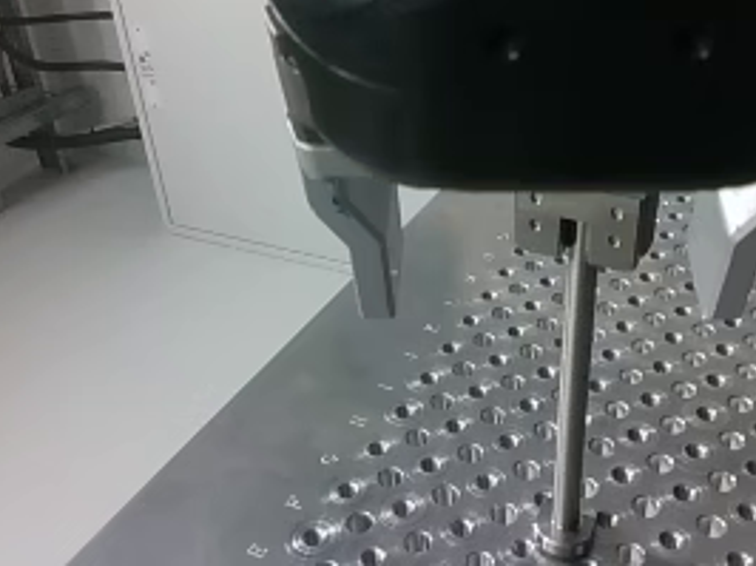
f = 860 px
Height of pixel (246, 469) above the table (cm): 0.0
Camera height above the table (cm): 21.2
